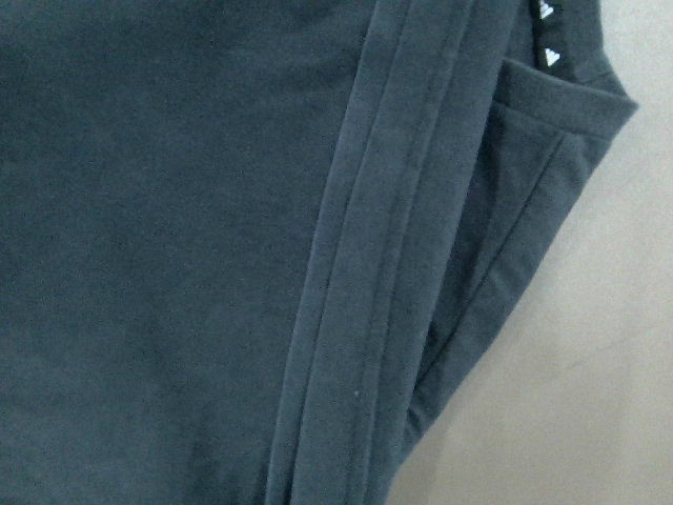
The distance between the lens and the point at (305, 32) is seven inches.
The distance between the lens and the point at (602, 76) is seven inches.
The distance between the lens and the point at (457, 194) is seven inches.
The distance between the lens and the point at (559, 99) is seven inches.
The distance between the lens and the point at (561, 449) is seven inches.
